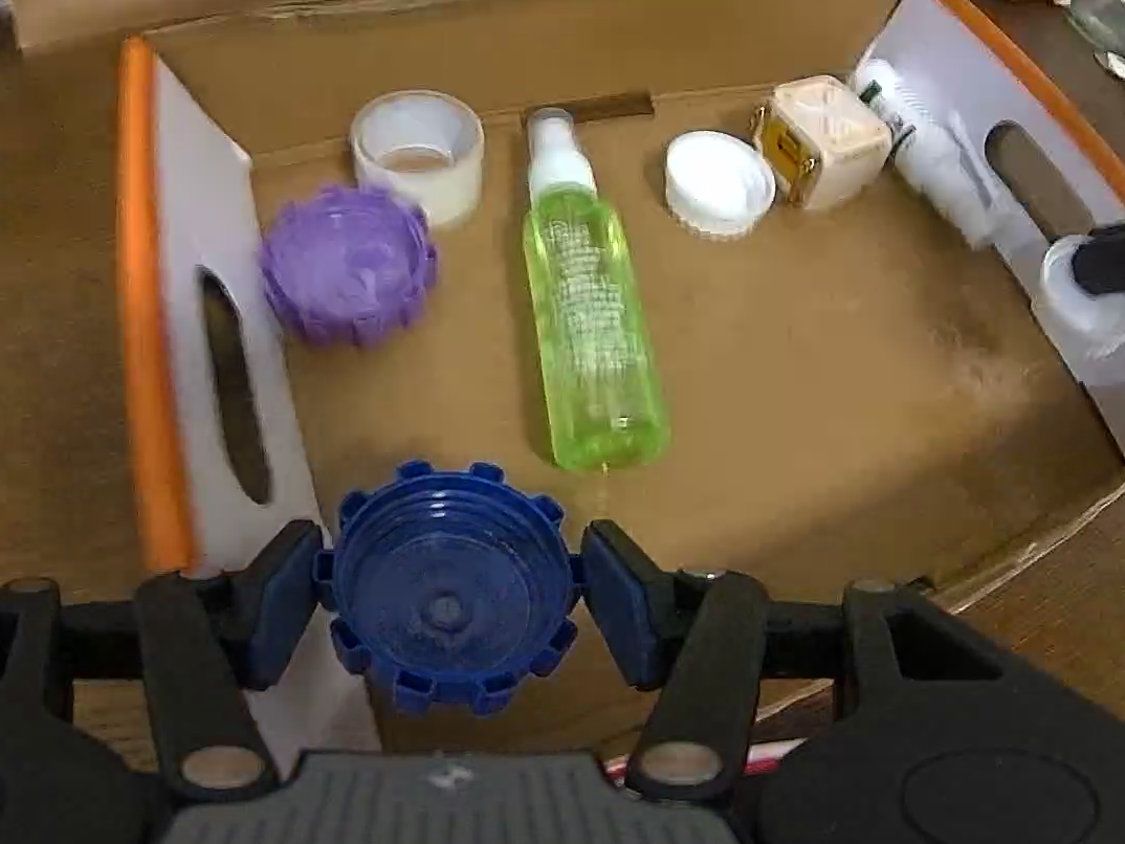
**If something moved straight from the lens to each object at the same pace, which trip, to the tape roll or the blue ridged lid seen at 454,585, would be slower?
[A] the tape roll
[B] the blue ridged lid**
[A]

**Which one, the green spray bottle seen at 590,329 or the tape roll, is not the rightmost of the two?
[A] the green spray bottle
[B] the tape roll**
[B]

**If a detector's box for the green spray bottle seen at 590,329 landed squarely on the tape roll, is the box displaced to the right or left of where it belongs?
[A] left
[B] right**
[A]

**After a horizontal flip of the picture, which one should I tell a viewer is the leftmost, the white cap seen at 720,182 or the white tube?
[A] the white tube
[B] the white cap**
[A]

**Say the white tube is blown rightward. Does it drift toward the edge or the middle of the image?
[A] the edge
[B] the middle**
[A]

